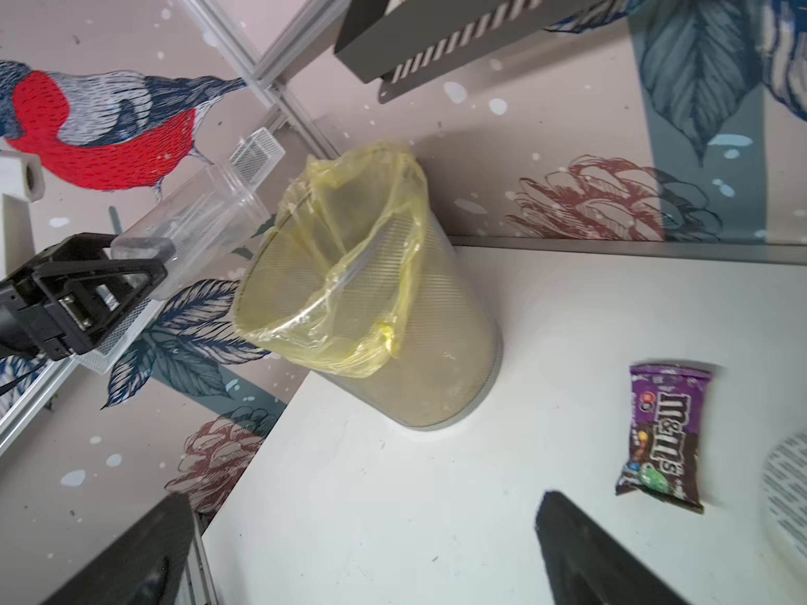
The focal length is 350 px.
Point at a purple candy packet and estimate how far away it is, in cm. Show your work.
Pixel: (667, 388)
Opposite edges: (659, 498), (675, 365)
Size in the image = sqrt((675 - 659)^2 + (498 - 365)^2) = 134 px
Physical size: about 11.9 cm
Distance from the camera = focal length * physical size / size in the image = 350 * 11.9 / 134 = 31.1 cm
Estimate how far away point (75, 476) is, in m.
0.625
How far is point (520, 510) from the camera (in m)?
0.371
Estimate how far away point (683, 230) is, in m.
0.429
